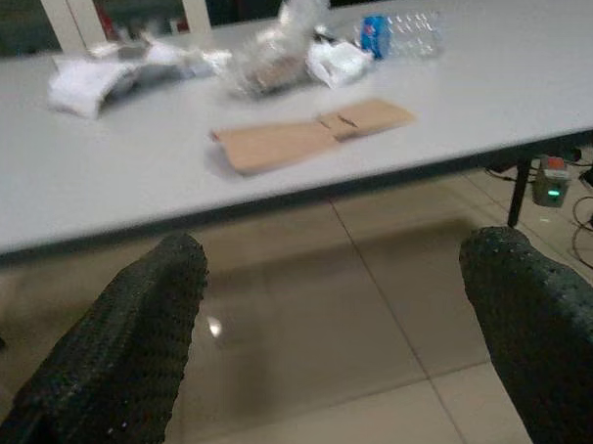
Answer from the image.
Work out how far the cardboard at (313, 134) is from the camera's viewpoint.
0.330 meters
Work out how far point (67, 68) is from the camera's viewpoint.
0.486 meters
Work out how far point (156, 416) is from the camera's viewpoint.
0.071 meters
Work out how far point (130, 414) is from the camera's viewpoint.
0.063 meters
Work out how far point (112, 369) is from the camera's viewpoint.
0.059 meters
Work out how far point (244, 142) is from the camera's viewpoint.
0.321 meters
